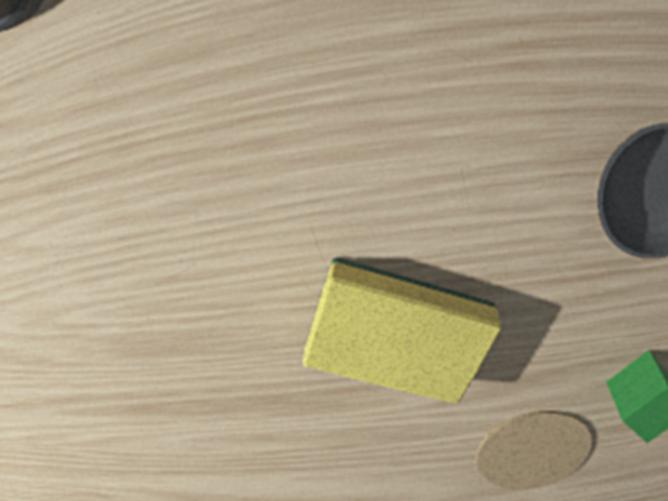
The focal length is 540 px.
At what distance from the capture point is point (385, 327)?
1.067 ft

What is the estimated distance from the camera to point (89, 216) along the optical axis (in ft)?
1.10

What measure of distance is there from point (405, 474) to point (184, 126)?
33.1 centimetres

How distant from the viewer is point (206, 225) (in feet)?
1.09

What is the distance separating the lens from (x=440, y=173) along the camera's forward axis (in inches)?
11.94

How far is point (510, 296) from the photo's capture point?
33.8 centimetres

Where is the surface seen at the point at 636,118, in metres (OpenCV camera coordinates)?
(0.173, -0.080, 0.273)

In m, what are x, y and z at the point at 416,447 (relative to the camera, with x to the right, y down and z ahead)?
(0.067, 0.160, 0.415)

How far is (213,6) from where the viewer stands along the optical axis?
0.27 metres

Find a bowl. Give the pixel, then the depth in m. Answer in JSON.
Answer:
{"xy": [661, 189], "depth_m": 0.287}

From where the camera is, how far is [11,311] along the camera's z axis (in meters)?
0.38

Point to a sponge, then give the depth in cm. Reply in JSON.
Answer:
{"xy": [400, 331], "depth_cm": 32.6}

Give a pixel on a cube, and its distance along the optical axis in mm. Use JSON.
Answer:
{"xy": [647, 398], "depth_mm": 322}

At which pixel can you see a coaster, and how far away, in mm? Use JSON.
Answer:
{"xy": [534, 449], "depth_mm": 401}

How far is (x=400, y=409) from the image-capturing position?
0.40m
